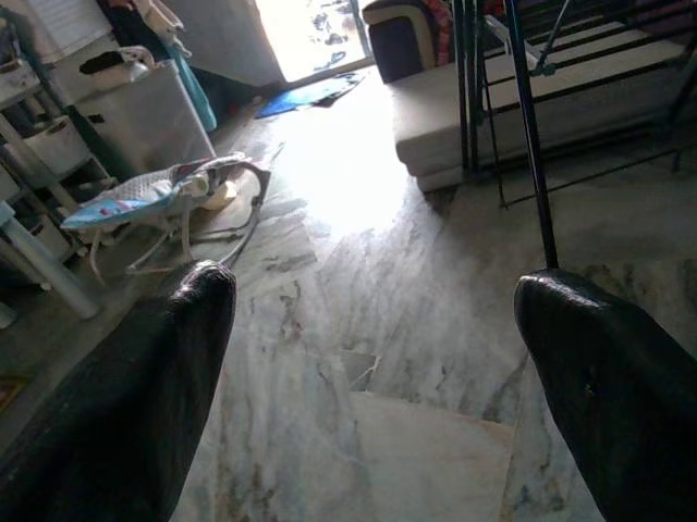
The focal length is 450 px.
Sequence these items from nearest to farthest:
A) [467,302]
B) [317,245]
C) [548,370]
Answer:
[548,370]
[467,302]
[317,245]

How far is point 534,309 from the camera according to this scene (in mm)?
92

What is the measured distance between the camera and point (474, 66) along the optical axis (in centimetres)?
97.8

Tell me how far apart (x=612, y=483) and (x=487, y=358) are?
33.57 inches

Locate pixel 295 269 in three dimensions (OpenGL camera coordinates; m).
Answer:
(-0.167, -0.027, -1.283)

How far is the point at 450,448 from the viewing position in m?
0.766

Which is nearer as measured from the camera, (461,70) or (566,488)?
(566,488)

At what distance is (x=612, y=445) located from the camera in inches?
2.68

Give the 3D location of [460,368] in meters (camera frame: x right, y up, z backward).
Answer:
(0.212, -0.216, -0.876)

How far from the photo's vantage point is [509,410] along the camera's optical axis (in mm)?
786

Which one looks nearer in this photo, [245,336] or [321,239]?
[245,336]

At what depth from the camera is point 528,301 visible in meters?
0.094

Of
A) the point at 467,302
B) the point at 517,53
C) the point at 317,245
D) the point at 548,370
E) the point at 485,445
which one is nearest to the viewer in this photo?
the point at 548,370

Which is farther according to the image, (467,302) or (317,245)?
(317,245)

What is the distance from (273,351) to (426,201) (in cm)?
64.6

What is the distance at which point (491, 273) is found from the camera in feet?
3.425

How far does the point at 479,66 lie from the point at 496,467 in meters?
0.809

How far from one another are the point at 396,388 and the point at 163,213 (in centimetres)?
84.2

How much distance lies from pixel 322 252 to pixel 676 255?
86.1cm

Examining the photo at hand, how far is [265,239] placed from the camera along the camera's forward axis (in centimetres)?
145.4

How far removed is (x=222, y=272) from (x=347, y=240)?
1.218 m

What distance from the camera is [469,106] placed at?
1111 mm

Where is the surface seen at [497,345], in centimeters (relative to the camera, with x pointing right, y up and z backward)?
(29.0, -17.3, -89.0)
